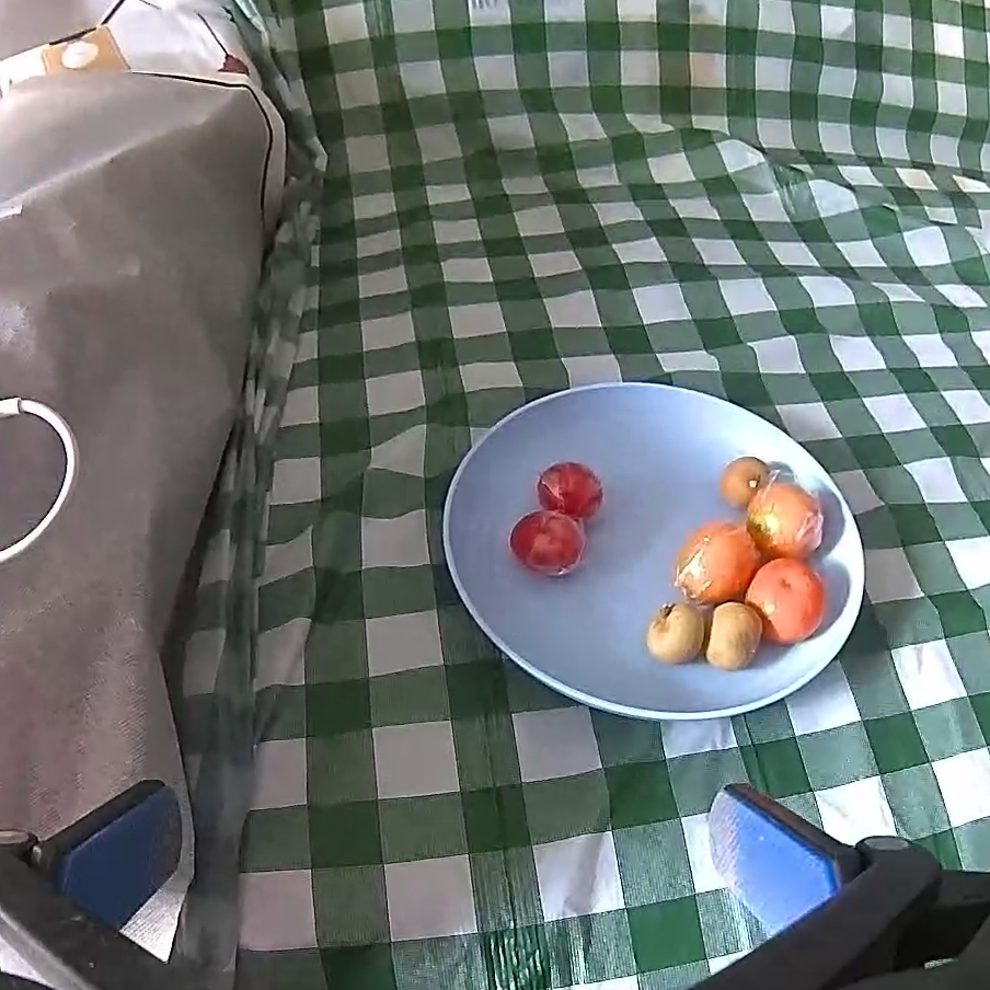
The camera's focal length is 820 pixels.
Sorting the image centre and the green checked cloth at (793, 141) by x descending, which comes first, the centre or the object?
the object
If someone subtracted the length of the blue plate at (659, 447) from the length of the orange-red fruit at (714, 566) and got a negative number, did they make an error?
no
